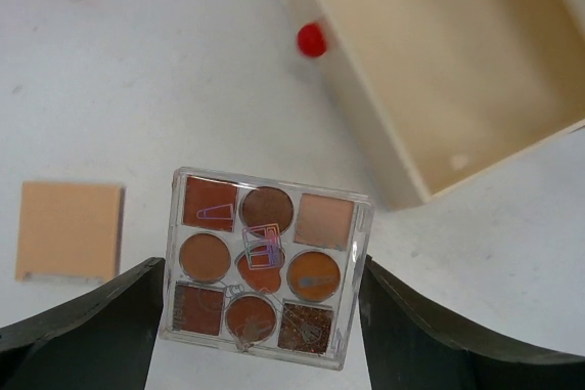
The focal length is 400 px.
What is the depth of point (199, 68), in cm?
28.1
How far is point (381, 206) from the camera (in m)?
0.27
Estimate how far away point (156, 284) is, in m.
0.14
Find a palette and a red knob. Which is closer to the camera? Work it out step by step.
Palette: at (265, 254), depth: about 12.3 cm
Red knob: at (311, 40), depth: about 24.2 cm
Depths: 12.3 < 24.2
Closer to the camera: palette
